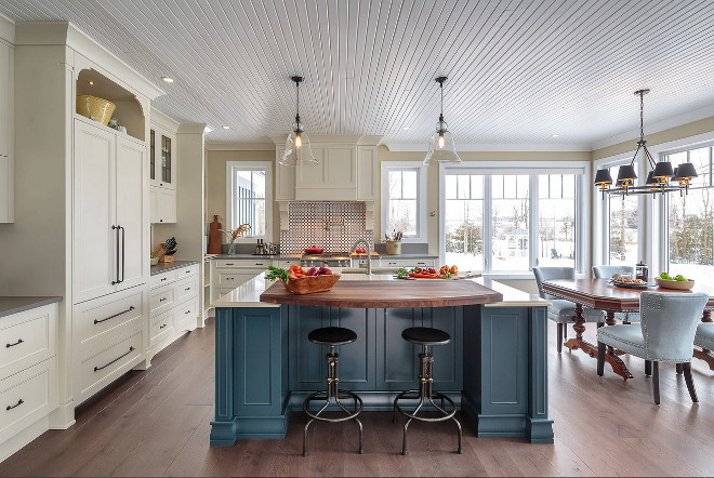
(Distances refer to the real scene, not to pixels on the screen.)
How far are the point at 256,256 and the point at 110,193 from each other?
2828mm

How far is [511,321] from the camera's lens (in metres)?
2.51

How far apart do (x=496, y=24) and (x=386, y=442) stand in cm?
281

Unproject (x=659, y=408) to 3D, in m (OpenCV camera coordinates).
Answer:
(2.24, 1.25, 2.92)

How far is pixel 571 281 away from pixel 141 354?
174 inches

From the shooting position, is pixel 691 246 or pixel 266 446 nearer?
pixel 266 446

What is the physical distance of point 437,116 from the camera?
4812 mm

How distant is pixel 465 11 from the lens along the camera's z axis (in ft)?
8.18

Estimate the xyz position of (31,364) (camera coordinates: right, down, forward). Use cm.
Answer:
(-196, 76, 239)

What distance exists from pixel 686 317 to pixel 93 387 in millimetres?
4418

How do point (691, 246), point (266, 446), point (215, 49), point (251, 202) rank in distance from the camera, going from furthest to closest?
point (251, 202) → point (691, 246) → point (215, 49) → point (266, 446)

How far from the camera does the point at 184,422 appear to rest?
8.86 ft

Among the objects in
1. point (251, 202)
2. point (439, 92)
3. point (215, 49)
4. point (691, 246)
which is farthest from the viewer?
point (251, 202)

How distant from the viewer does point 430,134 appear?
223 inches

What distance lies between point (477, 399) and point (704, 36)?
9.89 ft

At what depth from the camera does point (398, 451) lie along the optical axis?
2.34 m

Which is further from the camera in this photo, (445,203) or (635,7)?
(445,203)

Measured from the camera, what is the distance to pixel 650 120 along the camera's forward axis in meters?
4.95

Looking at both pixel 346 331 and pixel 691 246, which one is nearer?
pixel 346 331

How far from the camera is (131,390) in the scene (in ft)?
10.7

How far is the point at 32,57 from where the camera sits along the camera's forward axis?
2.62 metres

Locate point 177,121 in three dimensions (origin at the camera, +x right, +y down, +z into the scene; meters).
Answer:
(-2.27, -1.49, 5.01)

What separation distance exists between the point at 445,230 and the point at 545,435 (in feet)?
13.9
